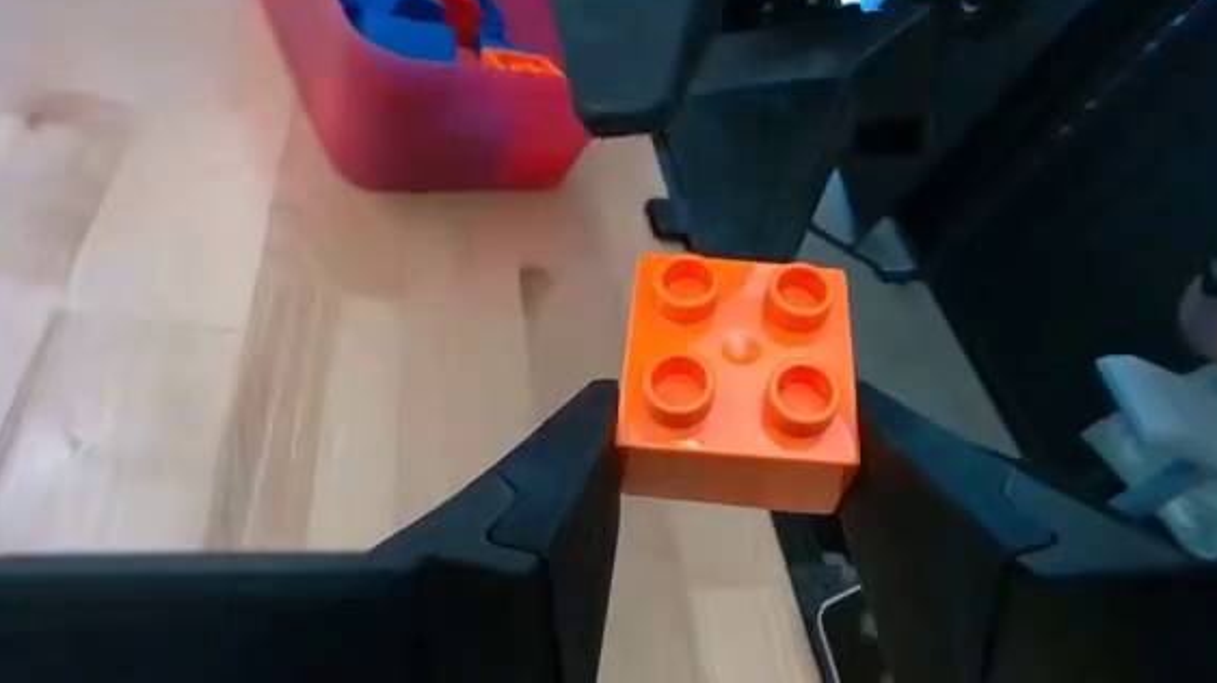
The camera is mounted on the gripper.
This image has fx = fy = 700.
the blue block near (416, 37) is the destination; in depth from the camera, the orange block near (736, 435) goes farther
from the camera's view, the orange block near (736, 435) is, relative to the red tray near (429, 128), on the right.
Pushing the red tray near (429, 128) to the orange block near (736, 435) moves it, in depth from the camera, closer
